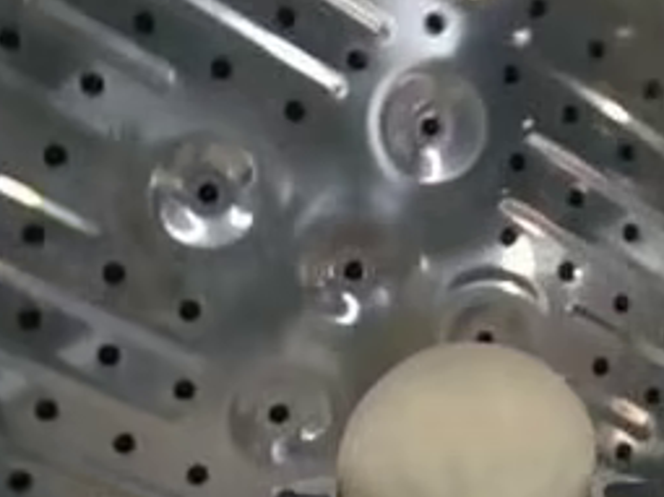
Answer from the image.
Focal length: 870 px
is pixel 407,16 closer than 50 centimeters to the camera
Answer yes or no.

Yes.

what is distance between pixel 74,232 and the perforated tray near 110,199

Approx. 1.4 centimeters.

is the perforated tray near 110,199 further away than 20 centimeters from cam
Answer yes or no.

Yes.

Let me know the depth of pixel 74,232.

Approx. 26.2 centimeters.

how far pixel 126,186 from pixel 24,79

Approx. 3.9 centimeters.

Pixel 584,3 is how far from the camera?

Approx. 28.0 centimeters.

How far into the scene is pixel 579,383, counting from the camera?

Approx. 28.9 centimeters.

